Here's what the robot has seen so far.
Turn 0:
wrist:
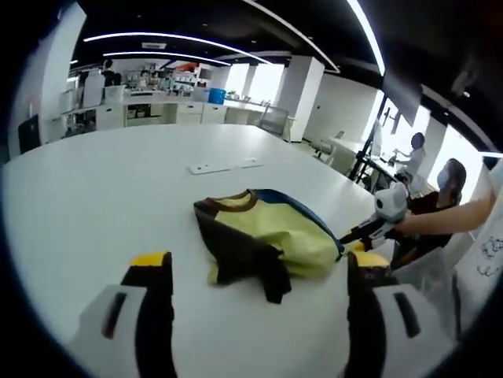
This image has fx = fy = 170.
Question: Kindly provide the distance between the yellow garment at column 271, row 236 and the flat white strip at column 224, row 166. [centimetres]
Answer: Roughly 35.6 centimeters in a straight line.

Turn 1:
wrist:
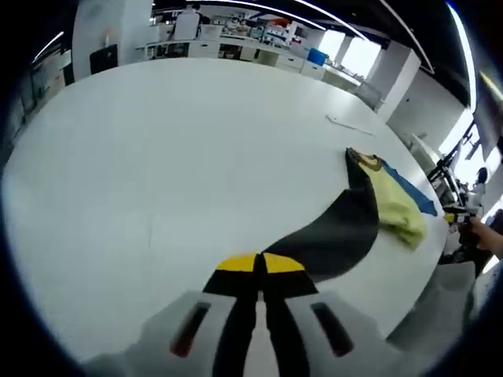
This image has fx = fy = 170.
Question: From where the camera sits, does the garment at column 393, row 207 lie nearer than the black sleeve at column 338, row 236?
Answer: No

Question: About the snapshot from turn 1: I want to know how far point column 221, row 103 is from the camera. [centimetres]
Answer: 37.8 centimeters.

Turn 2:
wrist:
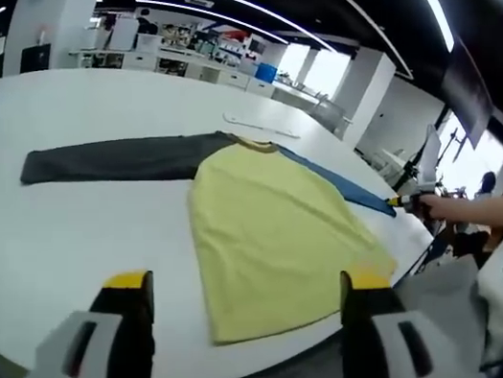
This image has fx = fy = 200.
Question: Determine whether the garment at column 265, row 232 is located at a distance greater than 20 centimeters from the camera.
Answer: Yes

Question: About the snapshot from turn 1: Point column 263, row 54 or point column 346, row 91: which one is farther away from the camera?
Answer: That's point column 346, row 91.

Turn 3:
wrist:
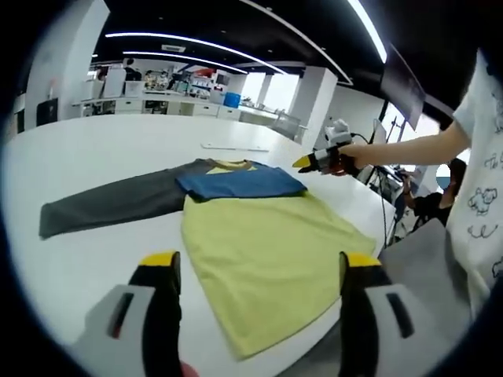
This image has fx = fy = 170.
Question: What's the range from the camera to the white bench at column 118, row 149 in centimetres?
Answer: 35.1 centimeters from the camera.

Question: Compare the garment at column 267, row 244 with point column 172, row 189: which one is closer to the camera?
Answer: The garment at column 267, row 244, it seems.

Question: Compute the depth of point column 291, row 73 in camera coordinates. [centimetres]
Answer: Approximately 539.6 centimeters.

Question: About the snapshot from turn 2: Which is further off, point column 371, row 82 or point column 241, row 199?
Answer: Point column 371, row 82 is the farther one.

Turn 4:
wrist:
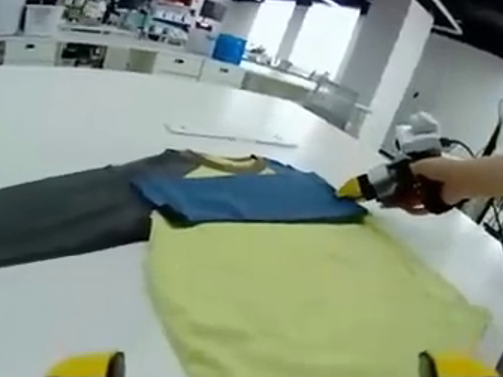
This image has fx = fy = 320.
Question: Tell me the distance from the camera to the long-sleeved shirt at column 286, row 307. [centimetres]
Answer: Roughly 24.4 centimeters.

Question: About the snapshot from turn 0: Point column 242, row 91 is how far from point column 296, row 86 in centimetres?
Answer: About 301.3 centimeters apart.

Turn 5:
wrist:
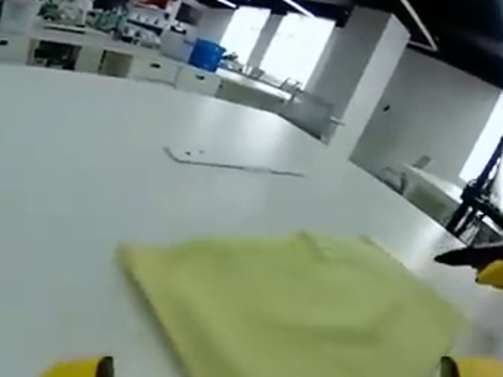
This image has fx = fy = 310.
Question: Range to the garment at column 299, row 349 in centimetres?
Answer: Depth: 19.8 centimeters.

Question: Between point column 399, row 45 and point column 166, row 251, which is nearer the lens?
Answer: Point column 166, row 251, I think.

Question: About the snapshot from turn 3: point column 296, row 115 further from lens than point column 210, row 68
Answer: No

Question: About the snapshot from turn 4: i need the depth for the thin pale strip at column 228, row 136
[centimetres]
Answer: Roughly 61.2 centimeters.

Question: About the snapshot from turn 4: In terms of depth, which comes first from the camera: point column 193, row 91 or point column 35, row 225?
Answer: That's point column 35, row 225.

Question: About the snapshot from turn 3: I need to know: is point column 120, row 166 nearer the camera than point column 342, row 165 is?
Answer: Yes

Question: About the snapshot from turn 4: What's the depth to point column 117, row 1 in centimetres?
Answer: 508.1 centimeters from the camera.

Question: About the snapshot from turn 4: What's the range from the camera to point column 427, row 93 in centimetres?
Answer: Close to 472.1 centimeters.

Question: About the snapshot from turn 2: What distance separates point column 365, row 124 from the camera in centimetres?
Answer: I'd estimate 421.8 centimeters.

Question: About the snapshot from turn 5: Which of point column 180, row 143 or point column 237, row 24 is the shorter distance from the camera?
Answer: It's point column 180, row 143.

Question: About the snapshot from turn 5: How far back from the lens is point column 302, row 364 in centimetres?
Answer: Approximately 18.6 centimeters.

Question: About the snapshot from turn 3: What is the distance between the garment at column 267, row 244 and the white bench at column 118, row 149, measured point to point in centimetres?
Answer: I'd say 48.3 centimeters.

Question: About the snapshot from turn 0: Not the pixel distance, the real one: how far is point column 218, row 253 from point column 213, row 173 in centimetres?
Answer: It's about 30.9 centimeters.

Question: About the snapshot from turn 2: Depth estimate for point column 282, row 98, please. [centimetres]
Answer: Close to 293.2 centimeters.

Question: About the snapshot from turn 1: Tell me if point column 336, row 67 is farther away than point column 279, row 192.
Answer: Yes

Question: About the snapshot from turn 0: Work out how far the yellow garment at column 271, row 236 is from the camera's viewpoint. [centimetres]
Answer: Looks like 26.5 centimeters.

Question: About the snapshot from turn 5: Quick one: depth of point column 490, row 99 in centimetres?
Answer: Somewhere near 381.8 centimeters.

